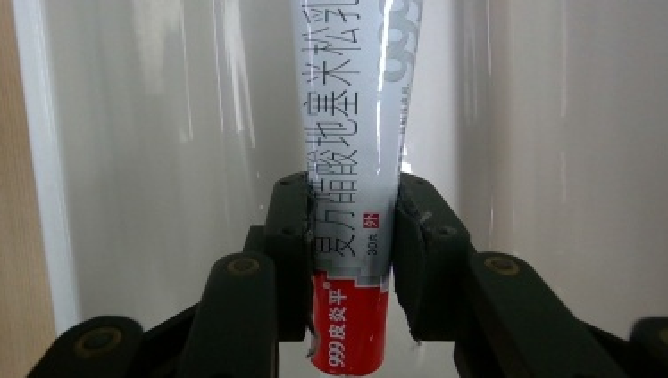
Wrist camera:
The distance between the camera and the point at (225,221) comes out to 22 cm.
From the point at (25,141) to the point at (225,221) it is 12 cm.
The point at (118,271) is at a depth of 22 cm.
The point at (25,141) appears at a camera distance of 21 cm.
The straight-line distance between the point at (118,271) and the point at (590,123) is 28 cm.
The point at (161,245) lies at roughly 22 cm from the camera.
